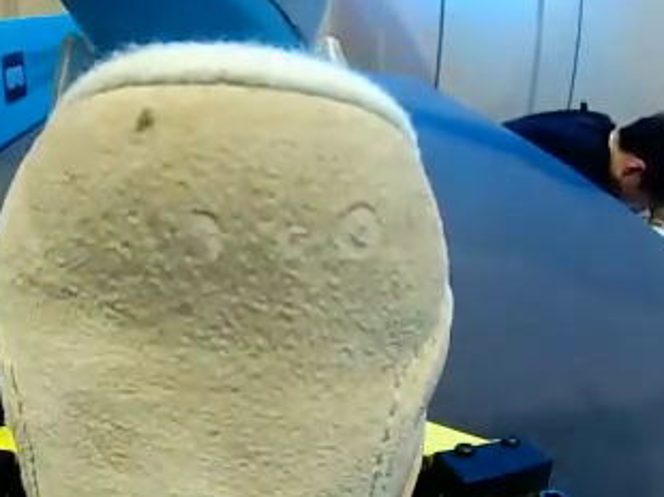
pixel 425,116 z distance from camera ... 0.620 m
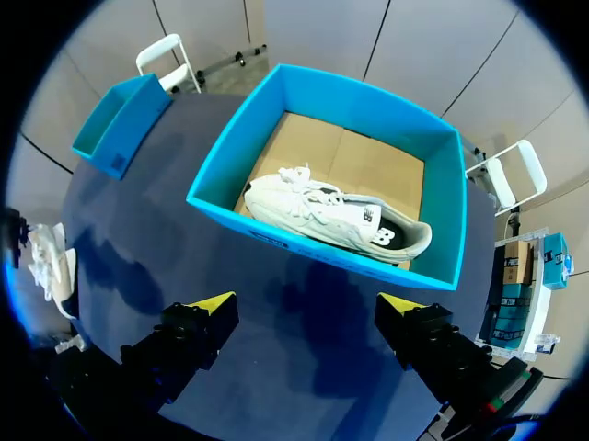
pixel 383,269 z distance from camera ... 0.198 m
